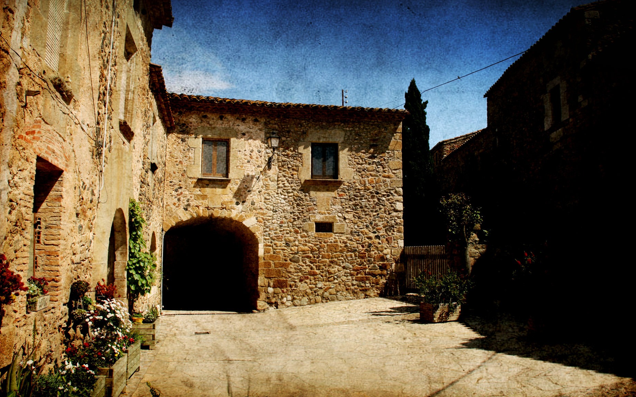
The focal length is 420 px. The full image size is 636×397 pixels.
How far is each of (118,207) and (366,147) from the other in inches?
325

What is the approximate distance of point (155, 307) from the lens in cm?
959

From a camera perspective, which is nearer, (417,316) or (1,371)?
(1,371)

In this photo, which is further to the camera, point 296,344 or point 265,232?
point 265,232

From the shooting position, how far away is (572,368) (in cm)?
547

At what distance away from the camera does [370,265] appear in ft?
42.1

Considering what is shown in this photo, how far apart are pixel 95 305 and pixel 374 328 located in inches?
215

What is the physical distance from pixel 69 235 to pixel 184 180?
724 centimetres

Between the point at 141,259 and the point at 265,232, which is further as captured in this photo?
the point at 265,232

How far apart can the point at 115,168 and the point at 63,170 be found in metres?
1.94

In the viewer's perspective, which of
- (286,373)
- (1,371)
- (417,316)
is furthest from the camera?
(417,316)

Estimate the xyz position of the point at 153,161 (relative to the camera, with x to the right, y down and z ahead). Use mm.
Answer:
(-3695, -830, 9461)

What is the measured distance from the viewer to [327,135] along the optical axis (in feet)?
42.3

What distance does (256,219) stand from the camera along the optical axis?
12.2 metres

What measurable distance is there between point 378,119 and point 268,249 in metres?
5.25

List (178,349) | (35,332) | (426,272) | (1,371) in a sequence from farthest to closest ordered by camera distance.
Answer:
(426,272)
(178,349)
(35,332)
(1,371)

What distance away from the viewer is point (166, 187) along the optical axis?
1163cm

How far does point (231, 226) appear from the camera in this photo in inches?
520

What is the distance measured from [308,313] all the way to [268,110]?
19.3 ft

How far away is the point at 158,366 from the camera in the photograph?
6.01 metres

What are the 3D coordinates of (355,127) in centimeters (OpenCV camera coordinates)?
(116, -220, 1314)

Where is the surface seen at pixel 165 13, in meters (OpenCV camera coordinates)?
(-3.20, -3.89, 8.88)

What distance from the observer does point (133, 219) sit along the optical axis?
292 inches
